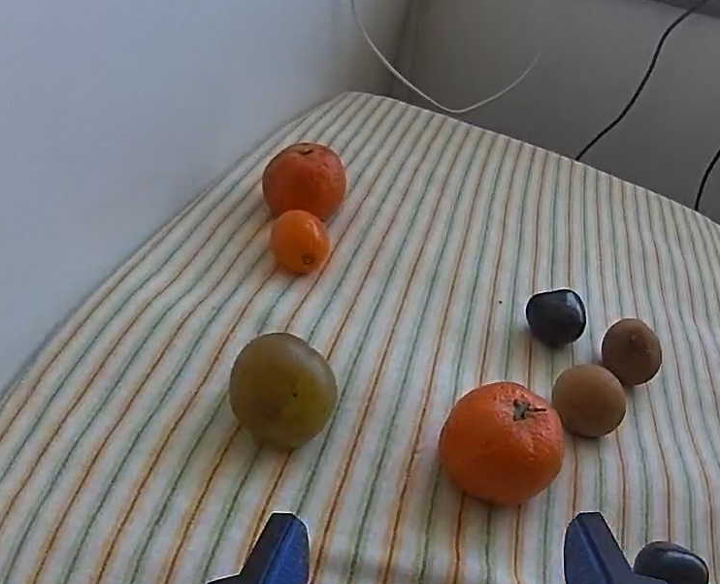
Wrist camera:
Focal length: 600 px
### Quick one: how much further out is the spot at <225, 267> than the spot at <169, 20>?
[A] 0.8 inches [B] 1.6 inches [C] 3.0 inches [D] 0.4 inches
[B]

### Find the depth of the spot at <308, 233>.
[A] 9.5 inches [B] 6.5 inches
[A]

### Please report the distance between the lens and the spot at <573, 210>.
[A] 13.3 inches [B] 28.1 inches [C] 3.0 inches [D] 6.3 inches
[A]

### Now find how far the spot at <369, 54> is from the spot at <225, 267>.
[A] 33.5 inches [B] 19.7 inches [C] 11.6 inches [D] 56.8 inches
[C]

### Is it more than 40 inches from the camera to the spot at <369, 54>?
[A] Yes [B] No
[B]

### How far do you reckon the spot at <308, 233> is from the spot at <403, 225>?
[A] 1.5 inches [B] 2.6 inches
[B]

